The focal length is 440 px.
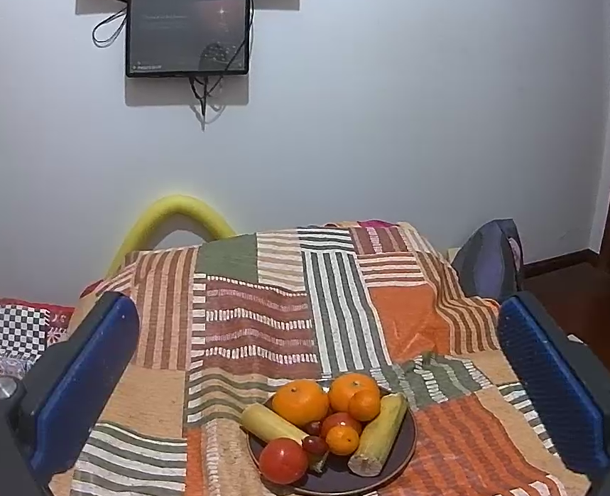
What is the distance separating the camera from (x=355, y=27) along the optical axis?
1368mm

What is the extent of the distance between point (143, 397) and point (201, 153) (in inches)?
40.67

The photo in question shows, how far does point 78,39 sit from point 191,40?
1.301 feet

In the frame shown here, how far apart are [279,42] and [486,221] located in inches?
46.22

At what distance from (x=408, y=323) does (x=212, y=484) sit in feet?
1.303

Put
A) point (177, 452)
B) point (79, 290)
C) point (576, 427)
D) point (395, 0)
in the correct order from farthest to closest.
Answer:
1. point (79, 290)
2. point (395, 0)
3. point (177, 452)
4. point (576, 427)

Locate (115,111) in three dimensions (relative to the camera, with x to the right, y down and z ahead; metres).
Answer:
(-0.628, -0.425, 1.284)

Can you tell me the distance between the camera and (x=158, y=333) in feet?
2.068

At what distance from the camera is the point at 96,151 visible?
4.322ft

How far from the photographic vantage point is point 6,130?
3.936 feet

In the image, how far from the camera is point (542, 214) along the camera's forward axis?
1.923 metres

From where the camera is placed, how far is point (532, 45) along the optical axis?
1562 millimetres

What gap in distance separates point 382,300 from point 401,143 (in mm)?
992

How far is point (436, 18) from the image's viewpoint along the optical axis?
4.657ft

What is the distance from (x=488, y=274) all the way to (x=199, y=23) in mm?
1366

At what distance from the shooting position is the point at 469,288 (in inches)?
63.37

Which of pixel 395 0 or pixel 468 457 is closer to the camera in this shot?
pixel 468 457

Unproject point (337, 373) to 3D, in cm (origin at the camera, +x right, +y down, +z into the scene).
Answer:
(4.6, 18.3, 61.6)

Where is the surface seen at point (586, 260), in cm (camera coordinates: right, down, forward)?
(158.8, 13.6, 211.5)

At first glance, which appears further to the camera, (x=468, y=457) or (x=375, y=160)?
(x=375, y=160)

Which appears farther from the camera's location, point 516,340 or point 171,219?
point 171,219

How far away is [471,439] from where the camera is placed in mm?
455

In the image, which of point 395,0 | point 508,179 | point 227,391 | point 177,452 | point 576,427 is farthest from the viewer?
point 508,179
